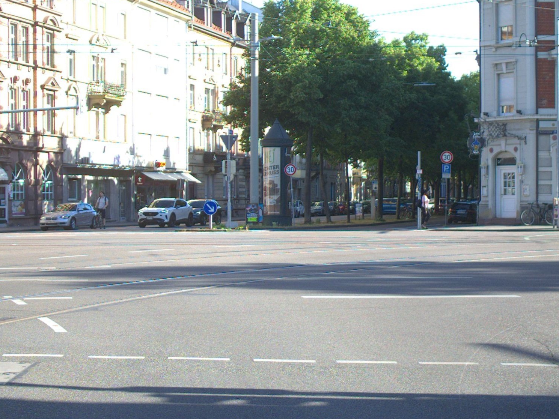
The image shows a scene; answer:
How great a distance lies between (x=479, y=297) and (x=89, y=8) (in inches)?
2539

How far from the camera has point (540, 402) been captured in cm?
914

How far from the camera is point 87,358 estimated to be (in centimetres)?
1073

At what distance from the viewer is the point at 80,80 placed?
253 ft

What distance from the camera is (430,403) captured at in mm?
9114

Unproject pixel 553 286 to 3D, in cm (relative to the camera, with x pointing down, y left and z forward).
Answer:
(113, -404, 1907)

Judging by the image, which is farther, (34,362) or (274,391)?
(34,362)

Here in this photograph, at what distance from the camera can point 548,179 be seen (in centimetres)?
5777

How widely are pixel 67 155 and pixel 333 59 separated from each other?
672 inches

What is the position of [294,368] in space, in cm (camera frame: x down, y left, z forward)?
(130, -12, 1061)

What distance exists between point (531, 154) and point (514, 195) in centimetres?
232

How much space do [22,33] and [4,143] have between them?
691cm

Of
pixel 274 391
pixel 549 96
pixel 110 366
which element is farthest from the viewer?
pixel 549 96

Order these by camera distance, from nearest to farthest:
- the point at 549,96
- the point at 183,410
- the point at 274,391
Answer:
the point at 183,410, the point at 274,391, the point at 549,96

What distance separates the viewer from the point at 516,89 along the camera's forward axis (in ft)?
194

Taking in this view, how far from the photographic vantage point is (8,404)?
849 centimetres

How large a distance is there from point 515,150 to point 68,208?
23102 mm

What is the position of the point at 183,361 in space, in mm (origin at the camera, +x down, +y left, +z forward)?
(1269, 812, 10798)

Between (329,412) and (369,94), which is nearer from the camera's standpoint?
(329,412)

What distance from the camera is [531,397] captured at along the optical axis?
30.9 ft

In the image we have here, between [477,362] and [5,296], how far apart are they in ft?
25.4

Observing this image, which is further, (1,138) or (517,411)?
(1,138)

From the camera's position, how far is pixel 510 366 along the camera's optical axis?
11.0 meters
